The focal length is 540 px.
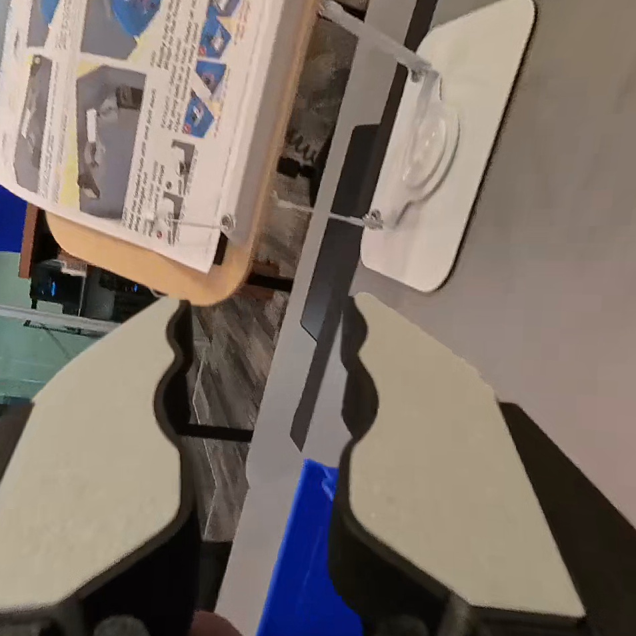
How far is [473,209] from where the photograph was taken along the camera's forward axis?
16.91 inches

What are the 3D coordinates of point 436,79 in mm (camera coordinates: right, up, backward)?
(102, 210, -500)

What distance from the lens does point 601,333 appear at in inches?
12.15

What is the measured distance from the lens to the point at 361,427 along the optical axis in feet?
0.311

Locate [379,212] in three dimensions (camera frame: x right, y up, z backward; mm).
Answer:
(57, 100, -530)

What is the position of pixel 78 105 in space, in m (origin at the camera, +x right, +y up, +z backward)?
(-0.214, 0.188, -0.469)

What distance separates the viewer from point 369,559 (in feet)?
0.223

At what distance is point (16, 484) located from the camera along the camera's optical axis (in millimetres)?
72

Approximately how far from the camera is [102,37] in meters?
0.451

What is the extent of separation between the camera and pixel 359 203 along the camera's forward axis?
2.025 feet

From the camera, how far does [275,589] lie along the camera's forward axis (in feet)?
1.295

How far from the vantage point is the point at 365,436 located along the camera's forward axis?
0.086m

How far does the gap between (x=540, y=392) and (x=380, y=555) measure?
0.976ft

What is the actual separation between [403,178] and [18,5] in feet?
1.453
